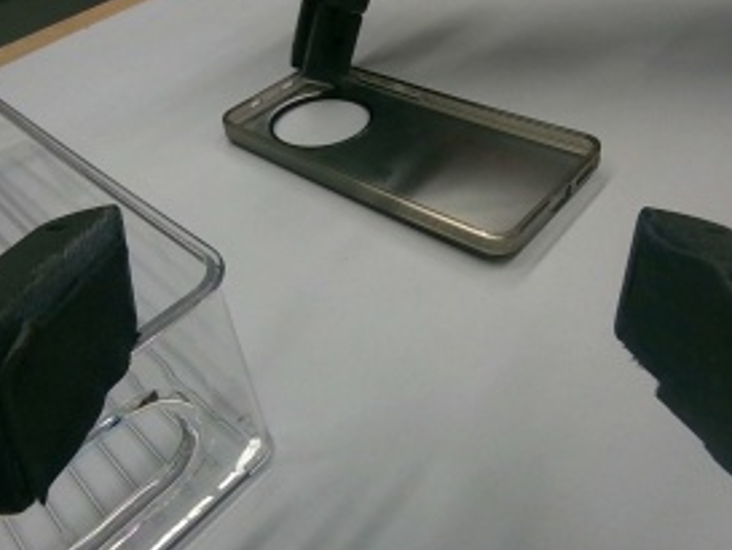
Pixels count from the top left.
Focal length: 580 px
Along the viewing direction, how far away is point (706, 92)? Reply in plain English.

The z-distance from the camera to point (706, 92) is 11.4 in.

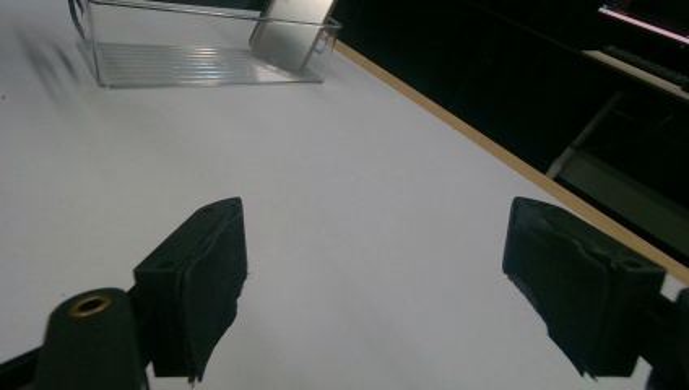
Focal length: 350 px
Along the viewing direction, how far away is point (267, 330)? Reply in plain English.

The z-distance from the camera to point (267, 330) is 7.3 in.

